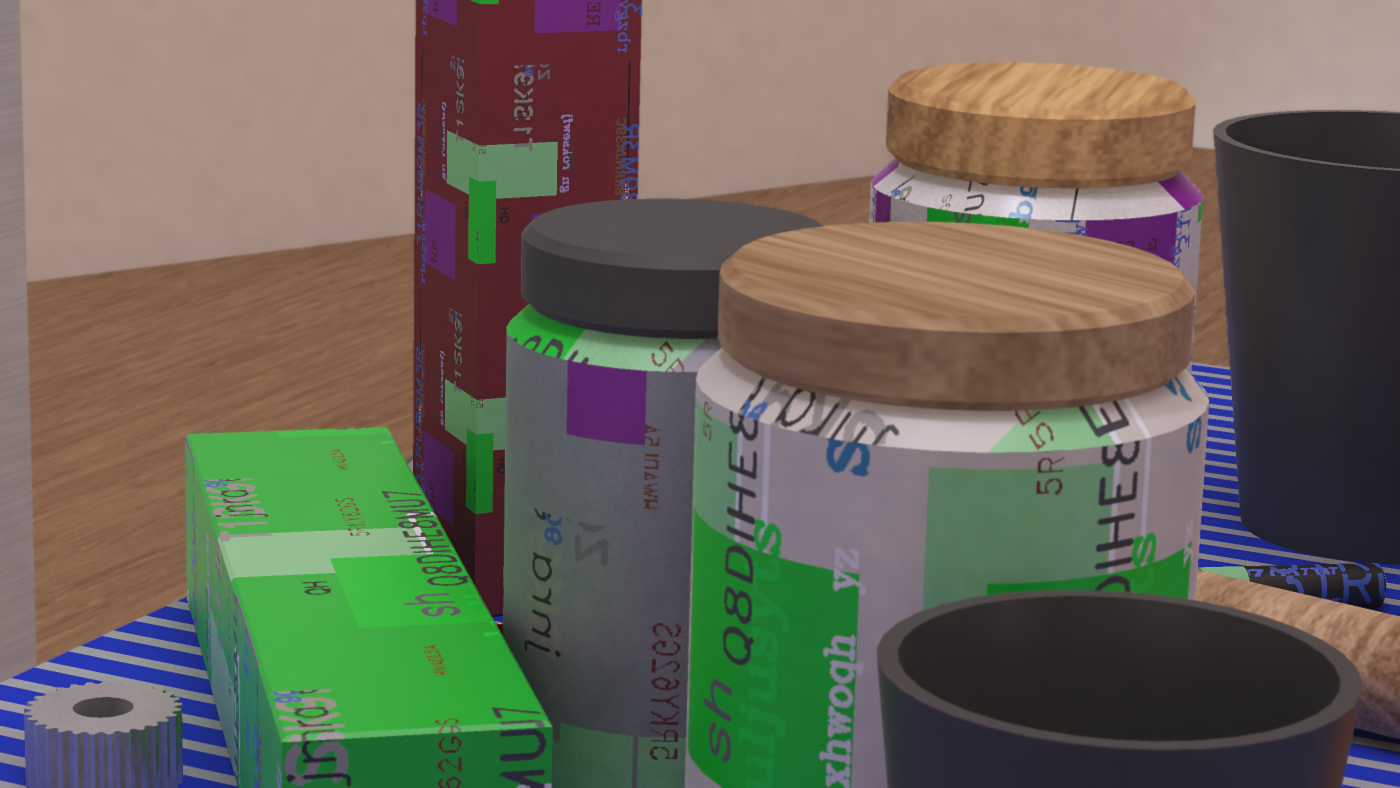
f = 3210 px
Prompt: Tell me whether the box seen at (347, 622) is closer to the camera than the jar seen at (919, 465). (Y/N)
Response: N

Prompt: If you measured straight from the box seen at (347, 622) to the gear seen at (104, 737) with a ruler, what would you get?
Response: Close to 5.3 cm.

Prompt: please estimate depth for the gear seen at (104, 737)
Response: 60.7 cm, roughly.

